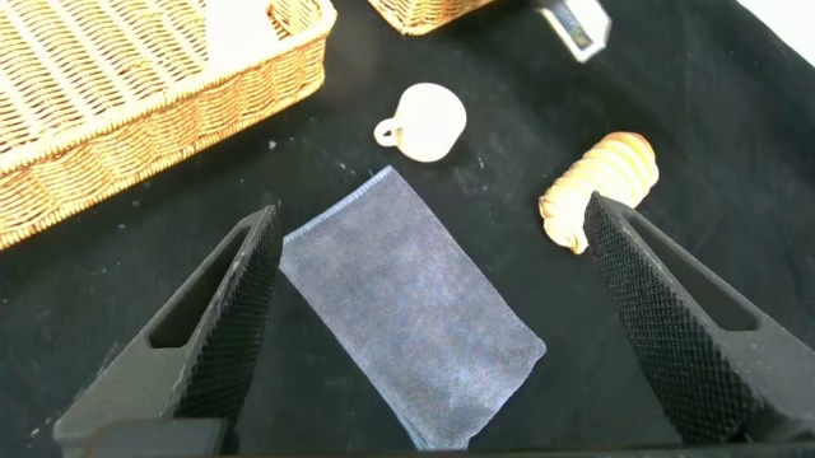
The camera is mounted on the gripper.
Depth of the grey cloth from the viewer?
Answer: The grey cloth sits about 27.9 cm away.
Please tell me how long the grey cloth is.
Answer: My estimate is 17.8 cm.
open gripper how much for the grey cloth?
Answer: Something like 11.3 cm.
depth of the ridged bread roll
Answer: That's 35.3 cm.
How far off is the grey cloth at pixel x=428, y=330 from the ridged bread roll at pixel x=615, y=171?
Answer: They're about 21.7 cm apart.
